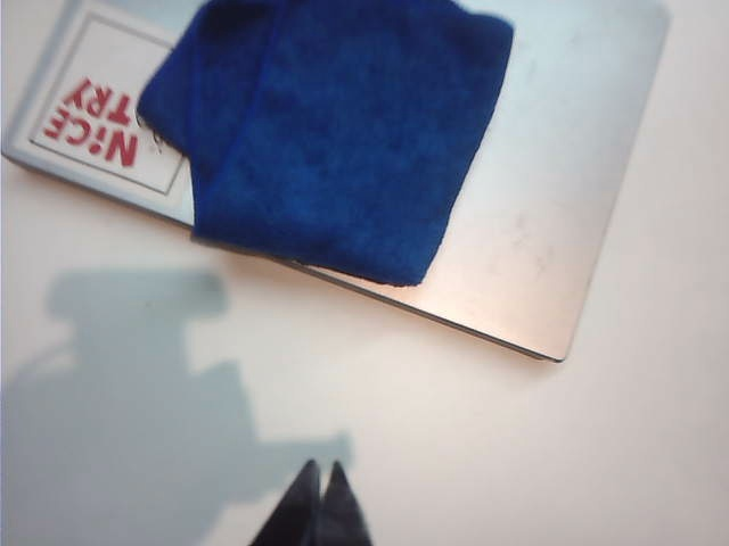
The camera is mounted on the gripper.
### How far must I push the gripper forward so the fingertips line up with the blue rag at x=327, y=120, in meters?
Approx. 0.211 m.

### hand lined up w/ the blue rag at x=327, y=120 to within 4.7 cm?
Yes.

